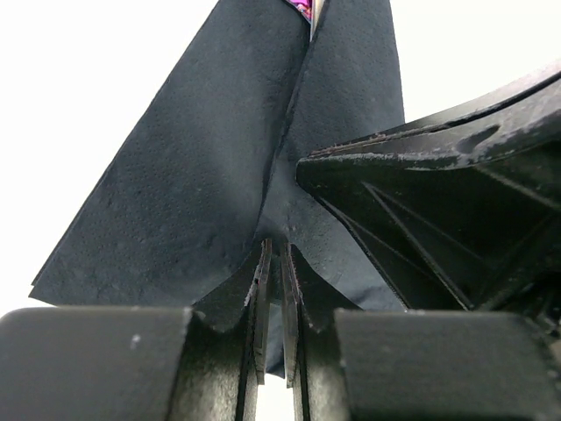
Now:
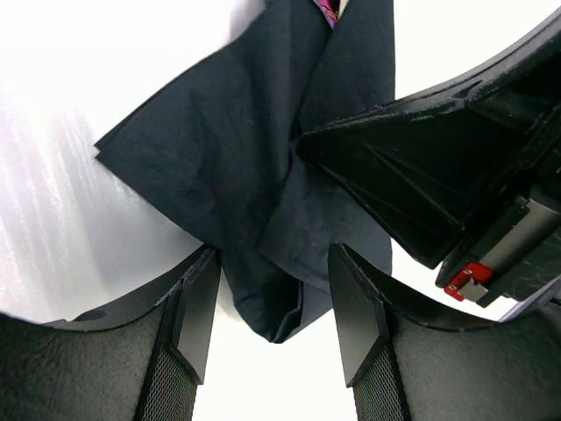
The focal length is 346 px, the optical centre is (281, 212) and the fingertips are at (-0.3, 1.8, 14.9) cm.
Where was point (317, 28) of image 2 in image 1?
[291, 23]
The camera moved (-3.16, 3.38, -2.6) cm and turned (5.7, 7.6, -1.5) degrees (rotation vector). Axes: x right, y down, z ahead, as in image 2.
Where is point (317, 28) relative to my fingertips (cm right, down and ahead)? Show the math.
Match in image 1: (291, 23)
Lens distortion: small
With the camera's turn undone = (291, 23) rotated by (-5.7, -7.6, 1.5) degrees = (250, 65)
Parallax in x = 250 - 317 = -67 px
Pixels from centre = 250 - 281 = -31 px
Depth = (focal length × move right - pixels from centre × move ahead) / parallax = (346 × (-3.16) - (-31) × (-2.6)) / (-67) = (-1093.36 - 80.6) / (-67) = -1173.96 / (-67) = 17.5 cm
Right of the camera = (x - centre x) × depth / focal length = (317 - 281) × 17.5 / 346 = 1.8 cm
Down from the camera = (y - centre y) × depth / focal length = (28 - 212) × 17.5 / 346 = -9.3 cm
Offset = (right, down, depth) - fingertips = (1.8, -9.3, 17.5) - (-0.3, 1.8, 14.9) = (2.1, -11.1, 2.6) cm
Between the fingers? no
